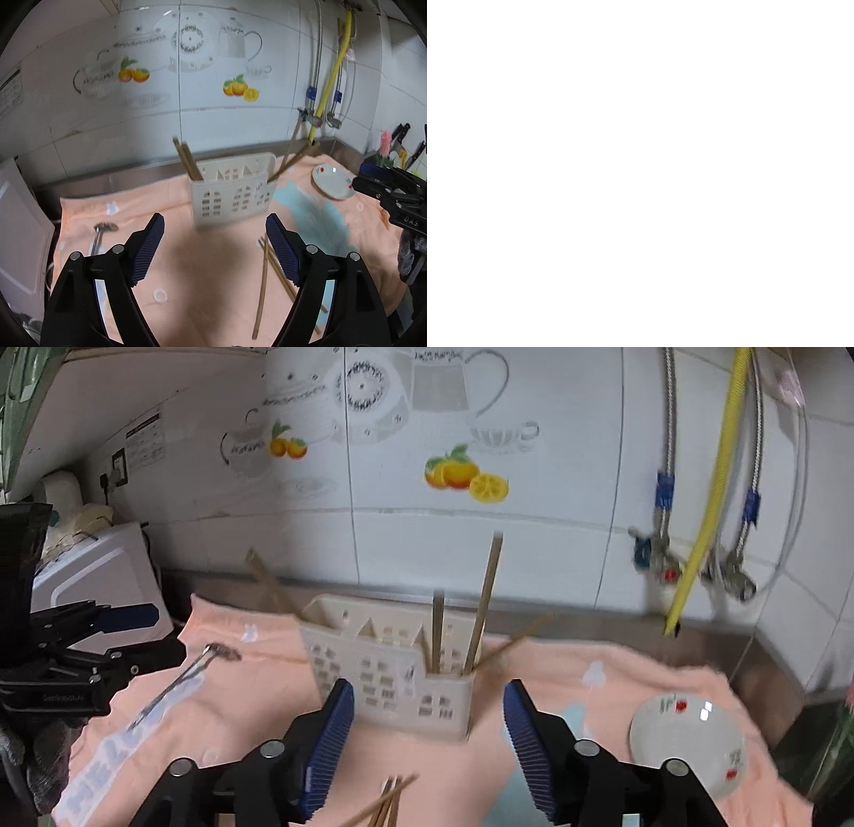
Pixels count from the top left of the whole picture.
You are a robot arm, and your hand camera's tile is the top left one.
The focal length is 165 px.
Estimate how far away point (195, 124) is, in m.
0.37
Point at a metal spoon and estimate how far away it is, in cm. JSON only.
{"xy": [96, 237], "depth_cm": 28.5}
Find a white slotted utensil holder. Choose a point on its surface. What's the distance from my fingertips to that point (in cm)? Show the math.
Where the fingertips would meet: at (214, 215), depth ≈ 13.1 cm
White slotted utensil holder: at (232, 192), depth ≈ 30.6 cm
Ahead = object depth - fingertip depth = 30.6 - 13.1 = 17.5 cm
Right of the fingertips ≈ 3.3 cm
Down from the fingertips ≈ 0.2 cm
Total distance = √(ahead² + right² + down²) = √(17.5² + 3.3² + 0.2²) = 17.8 cm
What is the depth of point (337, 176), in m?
0.50
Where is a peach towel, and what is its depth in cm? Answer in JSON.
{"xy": [187, 267], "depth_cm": 28.1}
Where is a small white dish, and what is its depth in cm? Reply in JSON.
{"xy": [333, 183], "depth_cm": 48.3}
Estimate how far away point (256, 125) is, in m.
0.43
